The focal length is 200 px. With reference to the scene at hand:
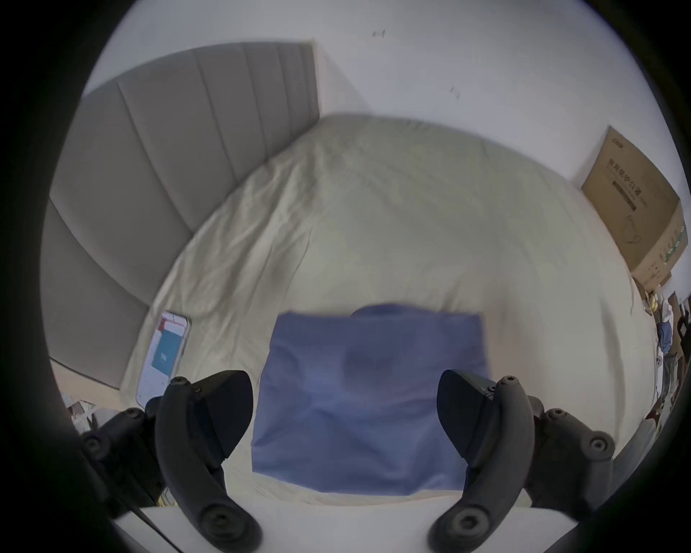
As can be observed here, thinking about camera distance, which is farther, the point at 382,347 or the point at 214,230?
the point at 214,230

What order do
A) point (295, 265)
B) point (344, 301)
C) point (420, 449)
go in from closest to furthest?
point (420, 449), point (344, 301), point (295, 265)

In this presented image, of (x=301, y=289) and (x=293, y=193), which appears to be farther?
(x=293, y=193)

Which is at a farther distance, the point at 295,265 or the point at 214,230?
the point at 214,230

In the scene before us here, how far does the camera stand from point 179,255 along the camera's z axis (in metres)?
0.294

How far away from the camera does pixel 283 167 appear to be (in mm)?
432

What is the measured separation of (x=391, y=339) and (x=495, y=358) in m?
0.142

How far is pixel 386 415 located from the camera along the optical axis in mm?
172

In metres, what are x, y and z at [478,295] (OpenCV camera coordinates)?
(0.183, 0.026, 0.242)

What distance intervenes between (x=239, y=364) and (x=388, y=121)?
2.946 feet

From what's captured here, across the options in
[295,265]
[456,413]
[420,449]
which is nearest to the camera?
[456,413]

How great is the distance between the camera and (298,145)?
1.692ft

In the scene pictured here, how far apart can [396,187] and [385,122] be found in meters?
0.515

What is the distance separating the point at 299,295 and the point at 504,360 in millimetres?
278

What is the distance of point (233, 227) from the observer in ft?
1.054

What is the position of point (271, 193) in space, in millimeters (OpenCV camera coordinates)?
(-150, -169, 372)

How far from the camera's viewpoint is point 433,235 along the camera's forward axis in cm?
30.0

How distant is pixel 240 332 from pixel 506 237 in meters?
0.461

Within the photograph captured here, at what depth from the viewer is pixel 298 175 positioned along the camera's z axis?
405 millimetres

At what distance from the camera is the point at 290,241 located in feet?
0.974

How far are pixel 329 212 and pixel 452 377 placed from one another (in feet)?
0.988

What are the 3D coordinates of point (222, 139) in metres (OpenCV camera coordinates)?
(-0.258, -0.288, 0.310)

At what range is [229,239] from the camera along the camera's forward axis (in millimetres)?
307
